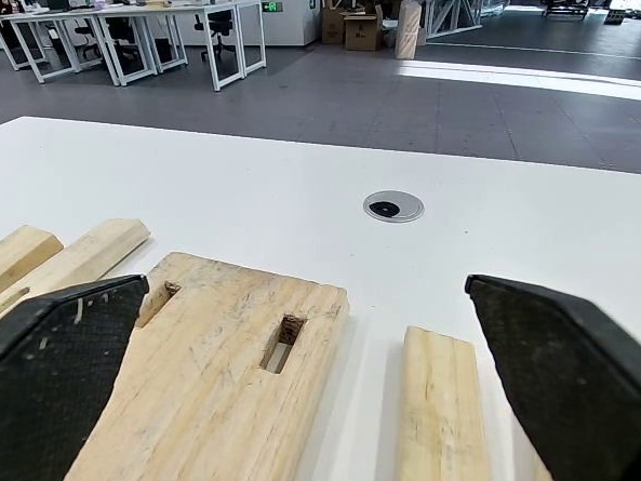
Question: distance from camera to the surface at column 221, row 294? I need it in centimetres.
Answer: Looks like 20.4 cm.

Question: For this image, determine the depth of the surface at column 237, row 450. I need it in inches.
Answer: Maybe 5.2 in.

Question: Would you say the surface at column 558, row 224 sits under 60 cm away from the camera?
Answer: yes

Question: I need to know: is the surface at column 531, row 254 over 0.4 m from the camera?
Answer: no

